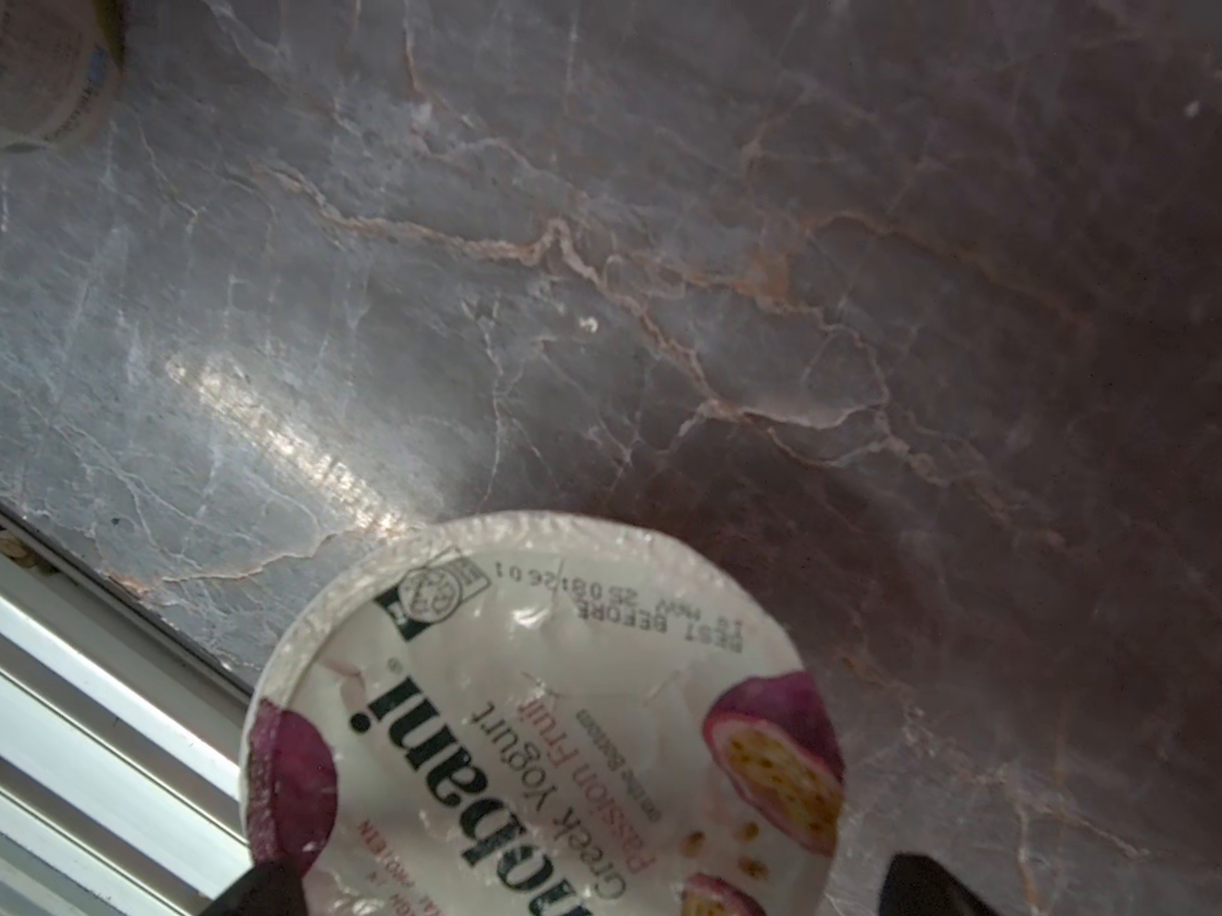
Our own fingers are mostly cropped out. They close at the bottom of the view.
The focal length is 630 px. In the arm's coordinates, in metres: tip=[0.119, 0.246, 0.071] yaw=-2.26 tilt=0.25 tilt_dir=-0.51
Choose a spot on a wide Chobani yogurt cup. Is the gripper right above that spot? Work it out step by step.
Wide Chobani yogurt cup: at (541, 756)
Where the gripper would land: (588, 857)
Gap right in the image ≈ -0.008 m
Gap up in the image ≈ 0.017 m
Image right, in the arm's axes = (cos(yaw), sin(yaw)) = (cos(-2.26), sin(-2.26)) = (-0.636, -0.772)
Image up, in the arm's axes = (-sin(yaw), cos(yaw)) = (0.772, -0.636)
Move = gap right × image right + gap up × image up = -0.008 × (-0.636, -0.772) + 0.017 × (0.772, -0.636) = (0.018, -0.005) m
Goal = tip + move = (0.119, 0.246) + (0.018, -0.005) = (0.137, 0.241) m
Distance to move = √(0.018² + (-0.005)²) = 0.019 m
Lined up (within 0.02 m)? 0.019 < 0.02, so yes
